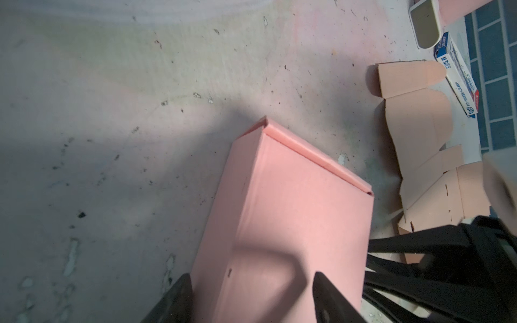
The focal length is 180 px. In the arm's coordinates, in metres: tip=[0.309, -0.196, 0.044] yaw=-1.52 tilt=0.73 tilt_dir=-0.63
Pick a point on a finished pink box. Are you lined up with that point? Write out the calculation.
Finished pink box: at (288, 225)
Where the gripper would land if lowered straight down: (249, 281)
Gap right in the picture ≈ 0.018 m
Gap up in the picture ≈ 0.026 m
Picture right, in the arm's axes = (cos(yaw), sin(yaw)) = (cos(-1.52), sin(-1.52)) = (0.051, -0.999)
Picture up, in the arm's axes = (-sin(yaw), cos(yaw)) = (0.999, 0.051)
Move = gap right * picture right + gap up * picture up = 0.018 * (0.051, -0.999) + 0.026 * (0.999, 0.051) = (0.027, -0.017) m
Goal = tip + move = (0.309, -0.196) + (0.027, -0.017) = (0.336, -0.213) m
Distance to move = sqrt(0.027^2 + (-0.017)^2) = 0.032 m
Lined up (within 0.02 m)? 0.032 >= 0.02, so no
